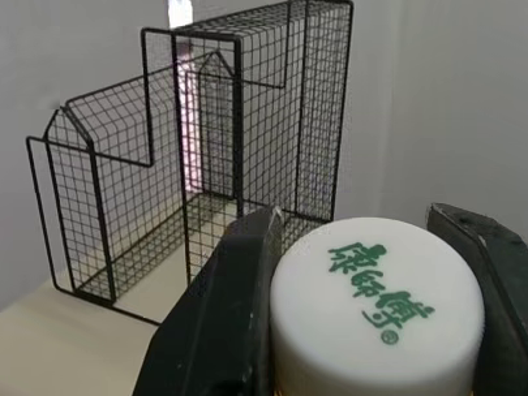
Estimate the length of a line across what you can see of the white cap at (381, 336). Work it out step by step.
Actual span ≈ 2.8 cm
Edge pixels: (273, 336), (481, 336)
Span in pixels = 481 - 273 = 208 px
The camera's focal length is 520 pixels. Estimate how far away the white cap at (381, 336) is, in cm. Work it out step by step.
Depth = focal length * actual span / span in pixels = 520 * 2.8 / 208 = 7.0 cm
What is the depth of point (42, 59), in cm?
67.1
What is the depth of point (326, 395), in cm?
6.8
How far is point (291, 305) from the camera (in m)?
0.073
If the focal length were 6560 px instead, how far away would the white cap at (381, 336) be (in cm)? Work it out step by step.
Depth = focal length * actual span / span in pixels = 6560 * 2.8 / 208 = 88.3 cm
